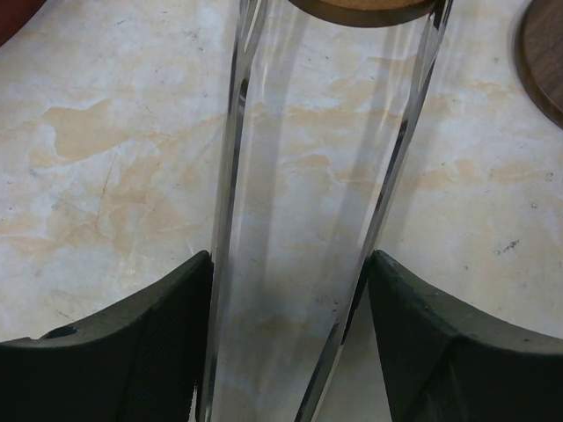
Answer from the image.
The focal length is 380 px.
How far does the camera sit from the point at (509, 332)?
7.3 centimetres
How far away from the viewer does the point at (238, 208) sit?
16.1 centimetres
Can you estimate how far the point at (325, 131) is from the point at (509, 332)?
11.4 centimetres
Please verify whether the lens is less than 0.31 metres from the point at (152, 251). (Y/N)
Y
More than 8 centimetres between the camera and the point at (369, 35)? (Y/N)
Y
